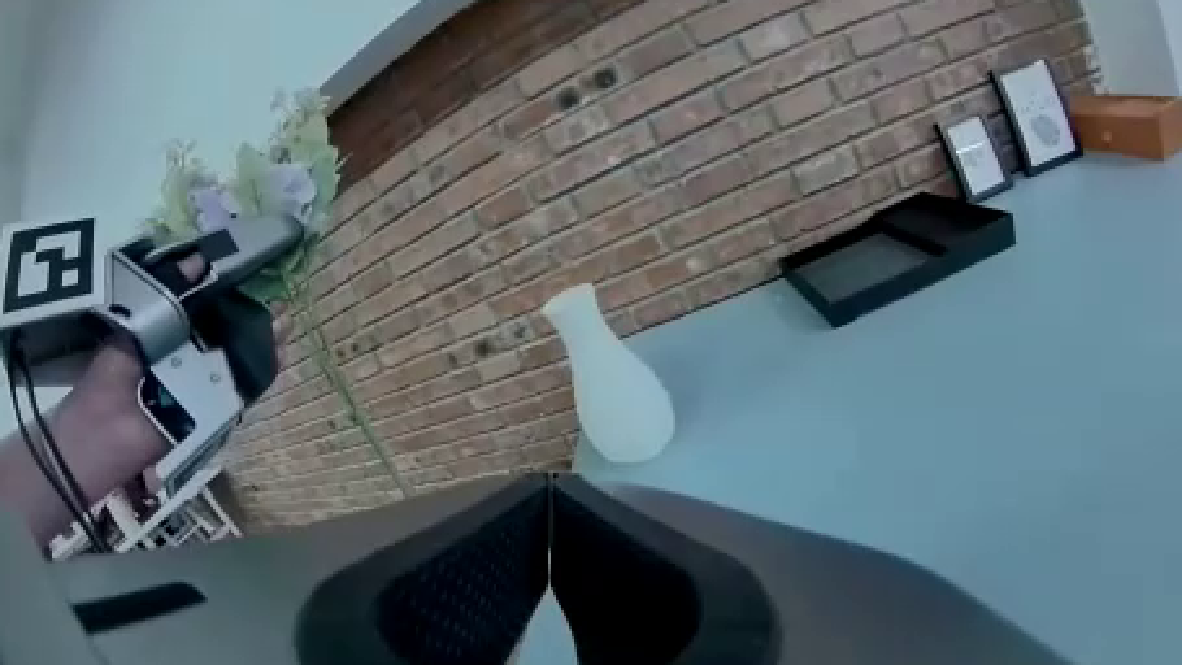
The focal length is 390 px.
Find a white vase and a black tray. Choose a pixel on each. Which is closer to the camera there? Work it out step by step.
White vase: at (611, 377), depth: about 40.4 cm
Black tray: at (902, 258), depth: about 48.3 cm
Depths: 40.4 < 48.3
Closer: white vase
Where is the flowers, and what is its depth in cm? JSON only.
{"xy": [266, 185], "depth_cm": 23.1}
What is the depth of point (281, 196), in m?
0.23
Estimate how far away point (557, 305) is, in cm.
40.3
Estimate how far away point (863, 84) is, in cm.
52.7
